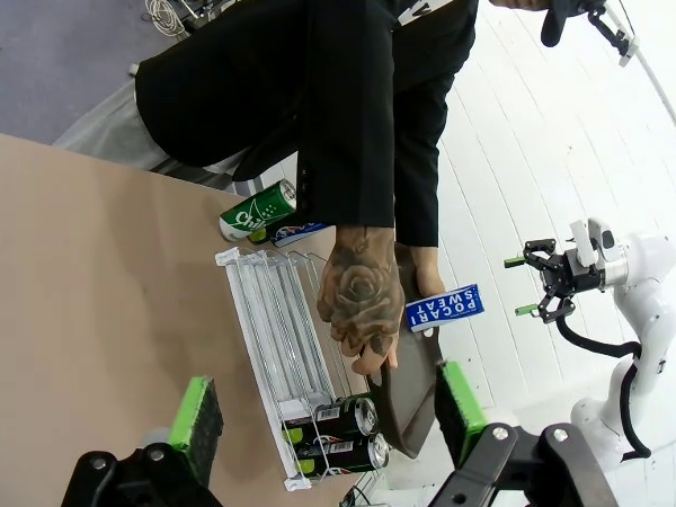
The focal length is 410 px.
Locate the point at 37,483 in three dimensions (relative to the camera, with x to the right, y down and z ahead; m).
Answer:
(-0.259, 0.199, 0.241)

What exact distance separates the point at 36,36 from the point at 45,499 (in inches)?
69.62

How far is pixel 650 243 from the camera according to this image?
0.57 m

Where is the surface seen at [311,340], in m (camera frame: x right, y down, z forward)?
(-0.050, 0.163, 0.755)

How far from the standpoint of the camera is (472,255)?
202.8 cm

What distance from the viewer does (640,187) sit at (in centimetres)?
171.0

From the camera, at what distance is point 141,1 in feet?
6.29

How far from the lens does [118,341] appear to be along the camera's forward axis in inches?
15.33

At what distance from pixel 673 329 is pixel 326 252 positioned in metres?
0.76

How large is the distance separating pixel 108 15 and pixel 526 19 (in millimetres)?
2349

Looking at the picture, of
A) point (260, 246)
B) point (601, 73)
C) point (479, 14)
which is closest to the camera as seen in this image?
point (260, 246)

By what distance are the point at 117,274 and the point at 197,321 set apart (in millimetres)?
132

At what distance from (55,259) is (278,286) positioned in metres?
0.42

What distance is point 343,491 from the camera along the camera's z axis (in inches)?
26.45

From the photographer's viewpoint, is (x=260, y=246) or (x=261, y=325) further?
(x=260, y=246)

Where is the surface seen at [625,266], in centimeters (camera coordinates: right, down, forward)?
(48.8, 2.2, 57.4)

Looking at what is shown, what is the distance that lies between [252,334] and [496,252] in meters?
1.67

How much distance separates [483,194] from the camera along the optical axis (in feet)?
6.64

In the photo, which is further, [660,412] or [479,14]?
[479,14]

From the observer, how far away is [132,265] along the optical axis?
1.450 ft

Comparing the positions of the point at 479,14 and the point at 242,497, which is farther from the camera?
the point at 479,14

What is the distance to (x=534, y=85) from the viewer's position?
1955mm

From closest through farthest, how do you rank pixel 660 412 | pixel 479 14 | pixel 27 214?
1. pixel 27 214
2. pixel 660 412
3. pixel 479 14
